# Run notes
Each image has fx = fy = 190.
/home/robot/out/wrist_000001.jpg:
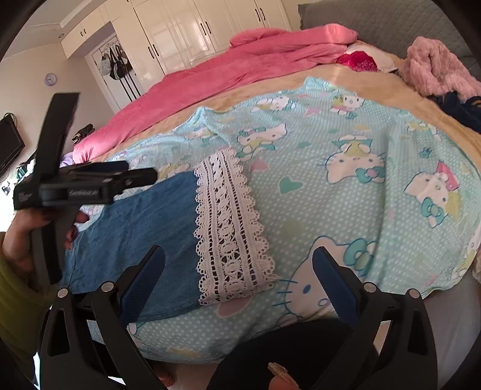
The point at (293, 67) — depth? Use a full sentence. From the viewpoint of this photo, the point at (293, 67) is 27.7 inches away.
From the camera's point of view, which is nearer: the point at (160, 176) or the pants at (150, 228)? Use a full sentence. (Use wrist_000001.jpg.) Of the point at (160, 176) and the pants at (150, 228), the shallower in depth is the pants at (150, 228).
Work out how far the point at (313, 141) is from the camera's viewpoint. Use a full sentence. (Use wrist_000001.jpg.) The estimated depth of the point at (313, 141) from the camera is 10.4 inches.
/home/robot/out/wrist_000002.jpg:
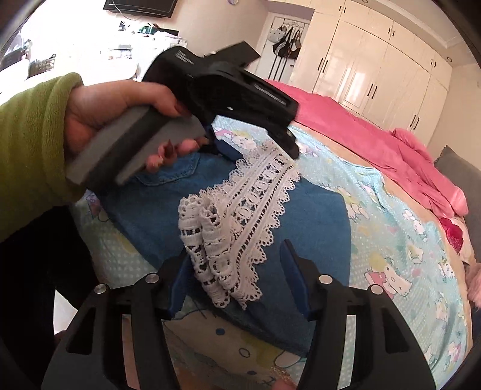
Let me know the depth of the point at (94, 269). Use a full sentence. The point at (94, 269) appears at a camera distance of 4.6 inches.
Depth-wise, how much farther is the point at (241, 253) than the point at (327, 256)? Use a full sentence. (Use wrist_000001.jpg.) The point at (241, 253) is more remote from the camera than the point at (327, 256) by 2.3 inches.
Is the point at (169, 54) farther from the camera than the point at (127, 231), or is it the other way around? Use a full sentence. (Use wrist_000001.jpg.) Ranking the point at (169, 54) and the point at (127, 231) by depth, the farther comes out as the point at (169, 54).
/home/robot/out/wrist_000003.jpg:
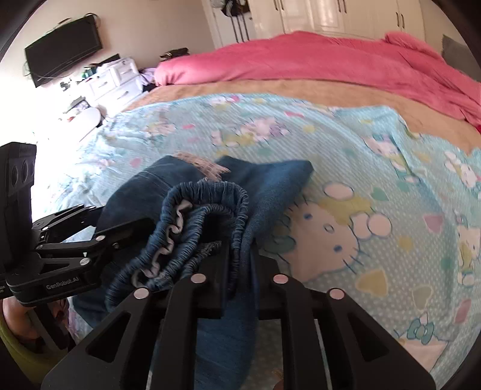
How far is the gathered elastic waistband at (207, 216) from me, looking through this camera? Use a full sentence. The distance from the camera to the gathered elastic waistband at (207, 216) is 4.6 inches.
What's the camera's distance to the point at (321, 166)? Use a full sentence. The camera sees the point at (321, 166) at a depth of 8.2 inches.
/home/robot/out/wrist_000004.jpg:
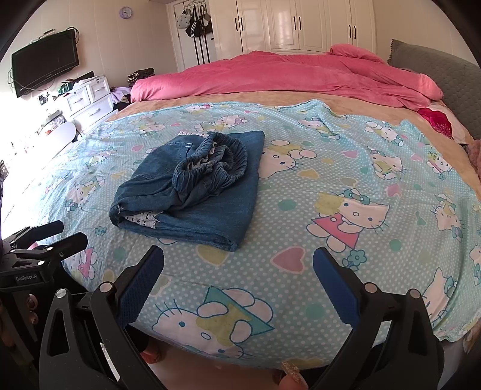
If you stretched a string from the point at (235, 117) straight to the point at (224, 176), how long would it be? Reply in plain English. Straight-line distance, the point at (235, 117) to the point at (224, 176): 11.6 inches.
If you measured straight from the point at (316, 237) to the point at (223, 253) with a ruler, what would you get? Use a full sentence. The real-world distance between the point at (316, 237) and the point at (223, 253) is approximately 3.8 inches.
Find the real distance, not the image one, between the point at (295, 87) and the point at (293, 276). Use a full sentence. The 3D distance between the point at (295, 87) and the point at (293, 276) comes to 29.6 inches.
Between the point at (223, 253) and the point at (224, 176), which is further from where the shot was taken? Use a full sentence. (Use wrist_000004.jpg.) As for the point at (224, 176) and the point at (223, 253), the farther away is the point at (224, 176).
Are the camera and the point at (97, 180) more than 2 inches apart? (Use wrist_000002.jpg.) Yes
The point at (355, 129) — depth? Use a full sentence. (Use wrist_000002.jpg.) The point at (355, 129) appears at a camera distance of 26.4 inches.
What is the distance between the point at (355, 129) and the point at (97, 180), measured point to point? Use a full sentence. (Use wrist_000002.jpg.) The 3D distance between the point at (355, 129) and the point at (97, 180) comes to 35.1 inches.
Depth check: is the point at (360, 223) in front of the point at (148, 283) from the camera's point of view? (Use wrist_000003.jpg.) No
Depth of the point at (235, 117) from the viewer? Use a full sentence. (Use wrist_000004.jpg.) The depth of the point at (235, 117) is 17.6 inches.
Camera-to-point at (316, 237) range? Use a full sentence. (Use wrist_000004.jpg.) Judging by eye, the point at (316, 237) is 6.9 inches from the camera.
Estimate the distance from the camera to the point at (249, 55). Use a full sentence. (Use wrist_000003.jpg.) The camera is separated from the point at (249, 55) by 20.1 inches.
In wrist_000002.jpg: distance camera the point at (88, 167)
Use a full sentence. The scene depth at the point at (88, 167) is 3.7 inches.
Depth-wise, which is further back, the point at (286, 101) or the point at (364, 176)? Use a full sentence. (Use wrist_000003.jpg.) From the camera's viewpoint, the farther of the point at (286, 101) and the point at (364, 176) is the point at (286, 101).
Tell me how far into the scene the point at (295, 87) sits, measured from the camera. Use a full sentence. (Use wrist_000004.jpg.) The point at (295, 87) lies at roughly 25.5 inches from the camera.
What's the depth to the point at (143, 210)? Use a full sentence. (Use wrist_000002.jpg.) Judging by eye, the point at (143, 210) is 5.9 inches from the camera.
